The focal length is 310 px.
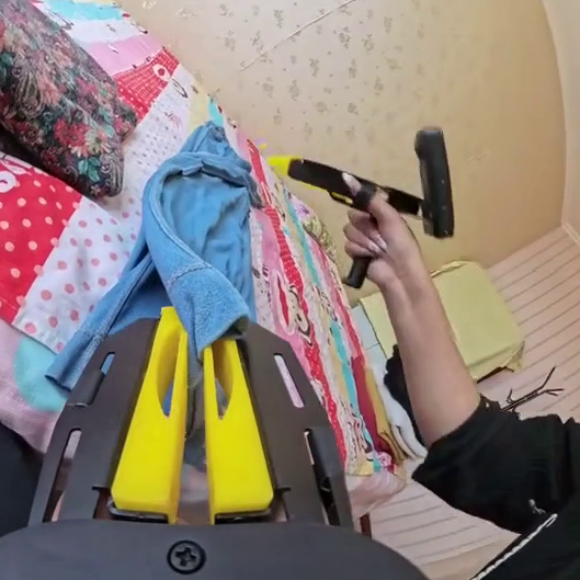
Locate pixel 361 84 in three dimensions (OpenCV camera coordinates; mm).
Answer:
(423, -1028, 1414)

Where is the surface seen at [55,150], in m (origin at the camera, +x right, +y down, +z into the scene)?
(-0.192, -0.129, 0.200)

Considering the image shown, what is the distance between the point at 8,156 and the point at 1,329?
17.0 centimetres

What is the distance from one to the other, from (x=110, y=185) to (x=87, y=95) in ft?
0.422

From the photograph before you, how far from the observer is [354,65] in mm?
1333

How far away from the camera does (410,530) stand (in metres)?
1.937

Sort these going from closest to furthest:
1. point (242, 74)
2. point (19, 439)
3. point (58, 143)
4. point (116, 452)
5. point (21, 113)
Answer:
point (116, 452) < point (19, 439) < point (21, 113) < point (58, 143) < point (242, 74)

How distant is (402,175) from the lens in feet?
6.091

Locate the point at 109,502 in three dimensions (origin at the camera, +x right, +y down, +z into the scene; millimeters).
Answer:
(-37, 48, 50)

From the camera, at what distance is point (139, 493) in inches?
2.04

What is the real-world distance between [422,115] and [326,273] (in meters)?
1.091

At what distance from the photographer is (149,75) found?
0.683 meters

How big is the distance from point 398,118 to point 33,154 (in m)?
1.818

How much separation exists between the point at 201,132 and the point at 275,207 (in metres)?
0.521

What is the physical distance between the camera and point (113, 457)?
0.057m

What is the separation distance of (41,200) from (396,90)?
1.790 metres

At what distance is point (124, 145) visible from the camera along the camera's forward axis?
0.357 meters

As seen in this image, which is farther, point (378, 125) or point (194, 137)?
point (378, 125)

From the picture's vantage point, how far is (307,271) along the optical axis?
1176 millimetres

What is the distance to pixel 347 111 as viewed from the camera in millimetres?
1506

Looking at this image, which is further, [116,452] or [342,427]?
[342,427]

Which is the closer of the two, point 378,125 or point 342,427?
point 342,427

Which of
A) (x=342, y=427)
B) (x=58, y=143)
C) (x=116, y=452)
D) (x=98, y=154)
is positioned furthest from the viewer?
(x=342, y=427)
